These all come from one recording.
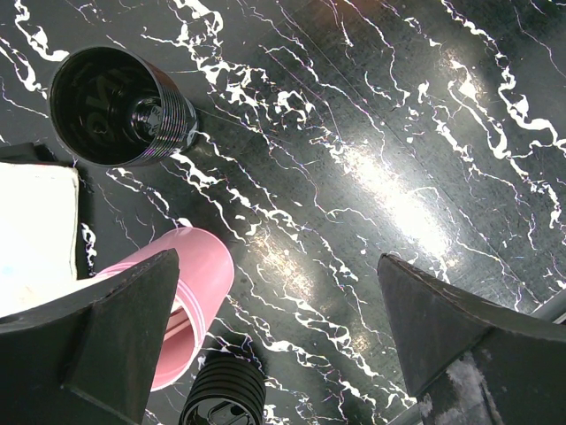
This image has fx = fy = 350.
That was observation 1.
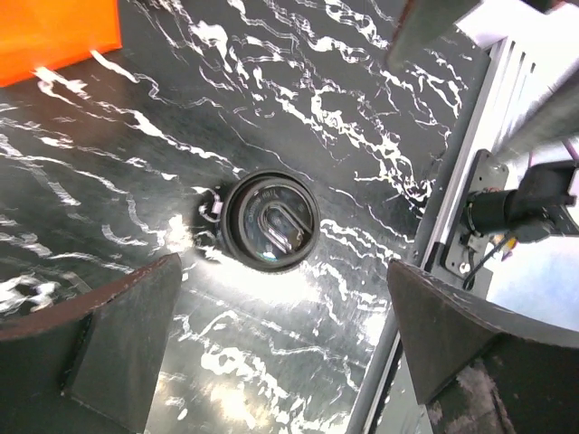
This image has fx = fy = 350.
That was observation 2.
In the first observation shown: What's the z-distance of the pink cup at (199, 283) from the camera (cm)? 30.3 centimetres
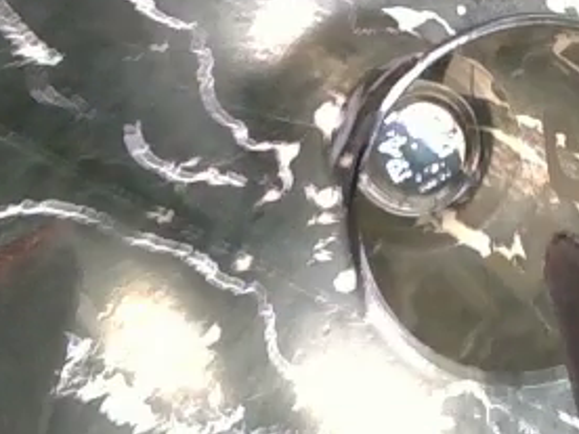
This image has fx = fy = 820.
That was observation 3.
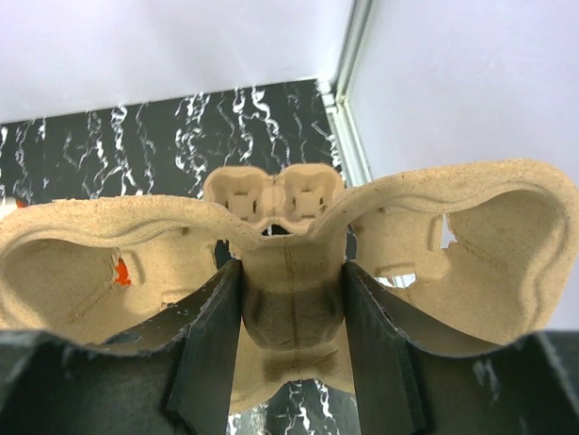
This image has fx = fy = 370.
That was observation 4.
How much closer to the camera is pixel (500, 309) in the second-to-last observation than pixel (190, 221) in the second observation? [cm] 7.0 centimetres
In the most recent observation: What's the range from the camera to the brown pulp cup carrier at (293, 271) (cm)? 12.3 centimetres
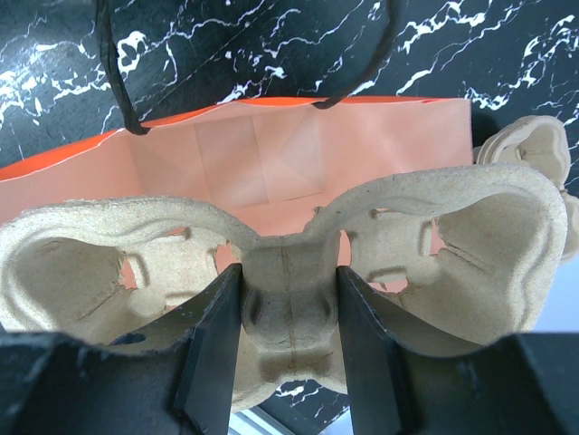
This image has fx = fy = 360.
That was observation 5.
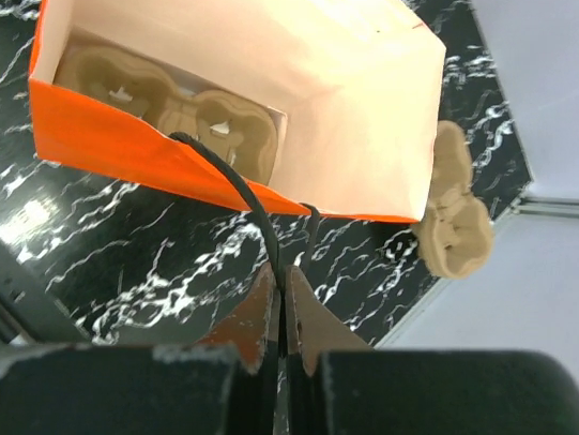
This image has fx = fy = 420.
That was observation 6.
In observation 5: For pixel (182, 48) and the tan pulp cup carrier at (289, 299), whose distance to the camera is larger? Pixel (182, 48)
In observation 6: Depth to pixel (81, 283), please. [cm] 42.2 centimetres
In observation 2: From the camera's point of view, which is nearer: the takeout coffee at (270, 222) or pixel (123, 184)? The takeout coffee at (270, 222)
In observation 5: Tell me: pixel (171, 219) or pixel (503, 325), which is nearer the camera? Pixel (171, 219)
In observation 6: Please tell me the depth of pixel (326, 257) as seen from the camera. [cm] 56.0 centimetres
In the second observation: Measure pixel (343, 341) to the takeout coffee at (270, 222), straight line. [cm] 22.0 centimetres
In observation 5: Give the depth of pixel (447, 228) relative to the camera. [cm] 16.6 centimetres
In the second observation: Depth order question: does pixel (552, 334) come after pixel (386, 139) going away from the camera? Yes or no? No
